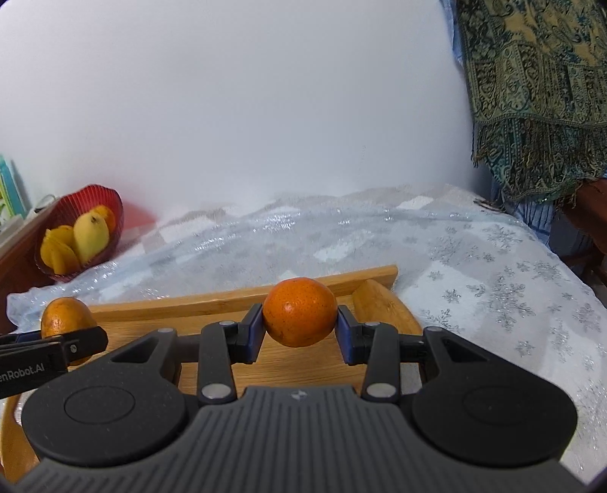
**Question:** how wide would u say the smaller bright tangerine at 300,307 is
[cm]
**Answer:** Roughly 3.5 centimeters.

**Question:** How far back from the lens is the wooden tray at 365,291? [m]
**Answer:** Estimated at 0.230 meters.

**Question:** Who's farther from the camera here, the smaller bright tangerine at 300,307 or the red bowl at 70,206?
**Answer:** The red bowl is farther.

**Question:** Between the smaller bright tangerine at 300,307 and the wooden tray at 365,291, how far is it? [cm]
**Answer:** Somewhere around 12.1 centimeters.

